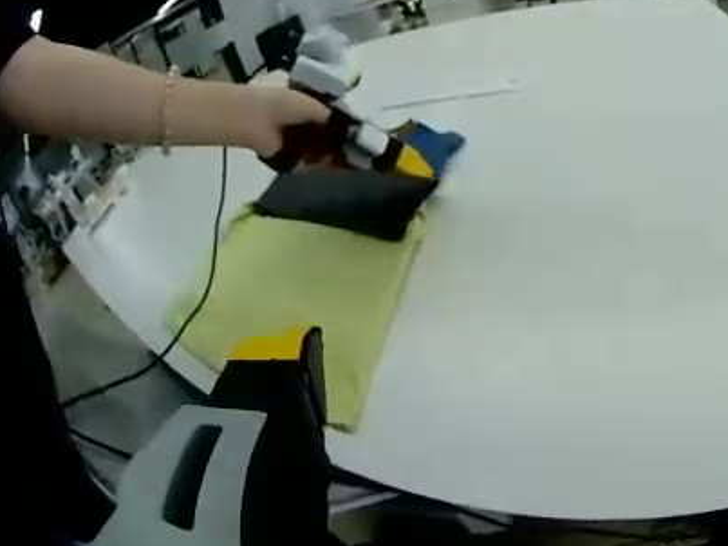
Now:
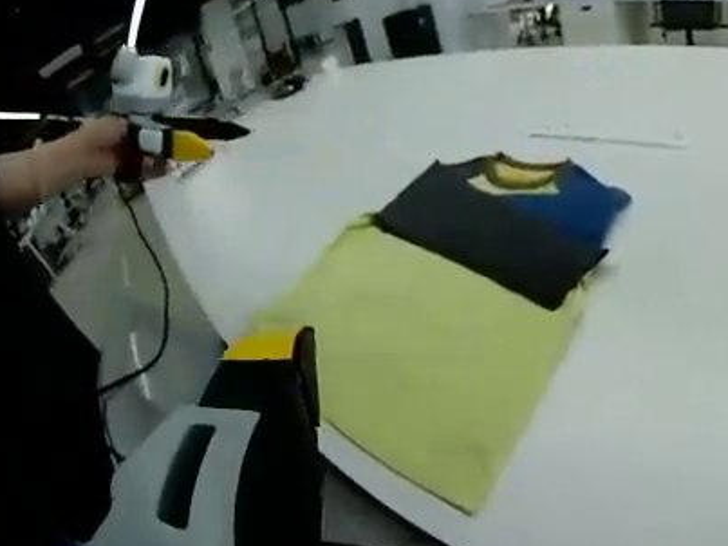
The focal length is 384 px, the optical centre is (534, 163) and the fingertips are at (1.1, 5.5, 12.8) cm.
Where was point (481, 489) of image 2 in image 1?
[355, 407]
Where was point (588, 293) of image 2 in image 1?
[426, 222]
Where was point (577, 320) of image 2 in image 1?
[417, 246]
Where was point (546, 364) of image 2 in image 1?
[395, 287]
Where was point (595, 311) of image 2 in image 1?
[434, 237]
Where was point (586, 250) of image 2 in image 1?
[422, 188]
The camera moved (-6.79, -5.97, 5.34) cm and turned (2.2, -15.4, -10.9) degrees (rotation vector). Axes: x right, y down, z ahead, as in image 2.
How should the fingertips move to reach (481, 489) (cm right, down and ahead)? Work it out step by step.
Match in image 1: (355, 407)
Lens distortion: too large to triangulate
Depth by eye ≈ 19.8 cm
Right of the camera ≈ -3.8 cm
Down from the camera ≈ 23.3 cm
Offset = (right, down, depth) − fingertips = (-3.8, 23.3, 19.8) − (1.1, 5.5, 12.8) = (-4.9, 17.8, 7.0) cm
Between the fingers? no
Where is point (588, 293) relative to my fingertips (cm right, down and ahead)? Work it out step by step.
Match in image 1: (426, 222)
Lens distortion: too large to triangulate
Depth by eye ≈ 35.6 cm
Right of the camera ≈ 5.2 cm
Down from the camera ≈ 12.7 cm
Offset = (right, down, depth) − fingertips = (5.2, 12.7, 35.6) − (1.1, 5.5, 12.8) = (4.1, 7.2, 22.8) cm
Between the fingers? no
